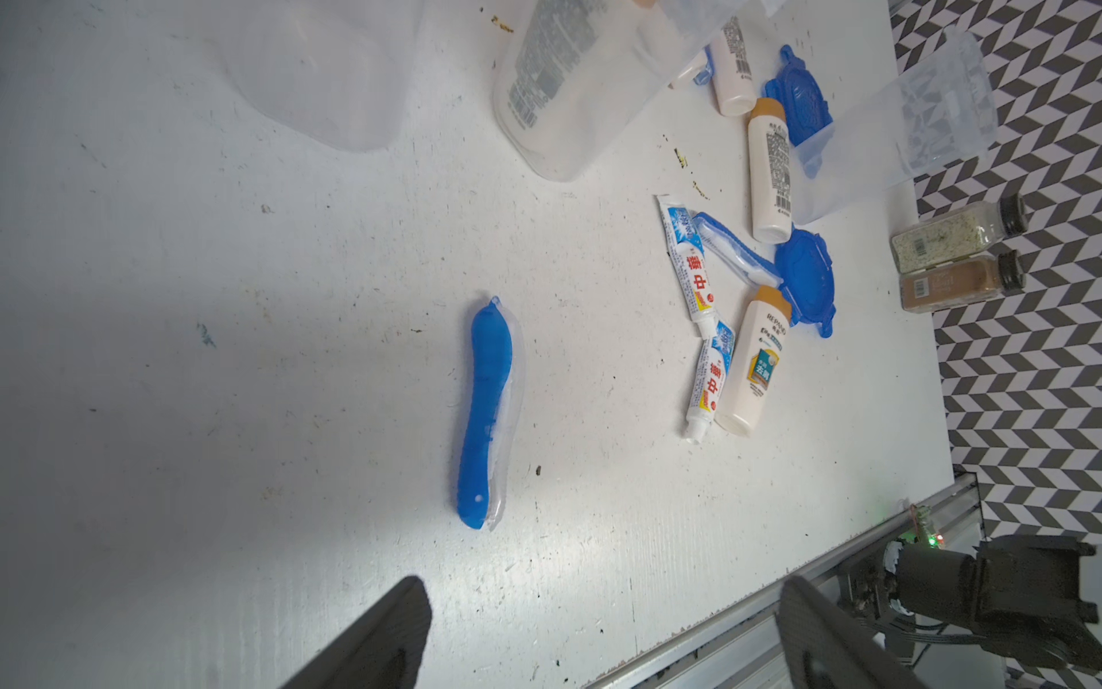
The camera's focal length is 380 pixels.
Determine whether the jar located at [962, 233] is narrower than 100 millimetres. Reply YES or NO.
YES.
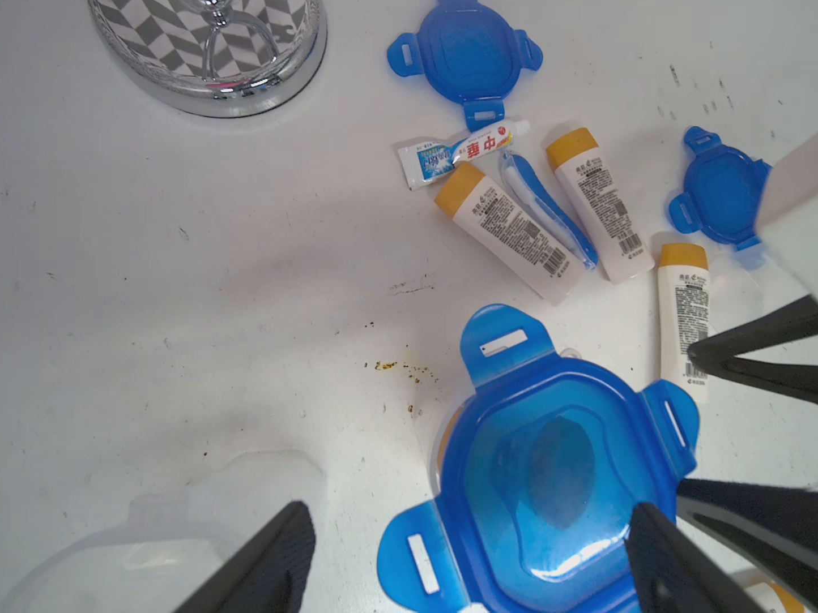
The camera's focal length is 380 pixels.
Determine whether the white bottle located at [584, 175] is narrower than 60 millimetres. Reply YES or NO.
YES.
